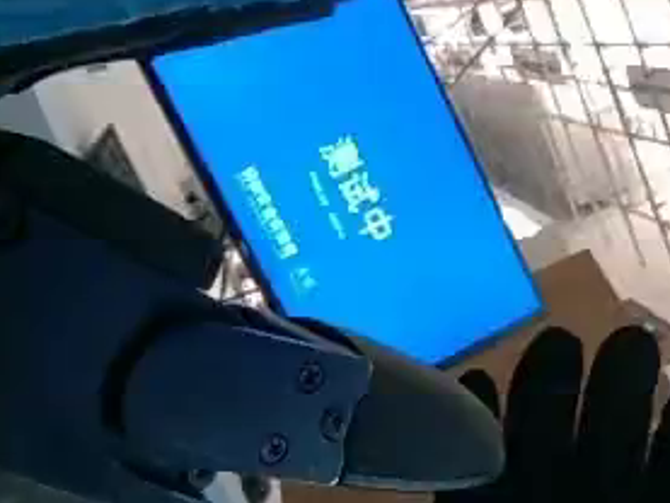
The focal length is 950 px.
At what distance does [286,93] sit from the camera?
1239 mm

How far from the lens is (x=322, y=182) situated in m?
1.263

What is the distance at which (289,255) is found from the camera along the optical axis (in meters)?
1.270

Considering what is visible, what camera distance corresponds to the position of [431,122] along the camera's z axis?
1.274m

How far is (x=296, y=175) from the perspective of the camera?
49.49 inches

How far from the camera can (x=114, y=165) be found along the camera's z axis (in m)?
1.173

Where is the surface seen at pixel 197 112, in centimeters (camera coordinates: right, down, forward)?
(-17.7, -18.1, 122.7)

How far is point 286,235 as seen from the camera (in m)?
1.266

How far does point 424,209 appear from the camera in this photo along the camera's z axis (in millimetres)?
1291

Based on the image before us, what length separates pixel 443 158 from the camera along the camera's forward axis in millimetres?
1284
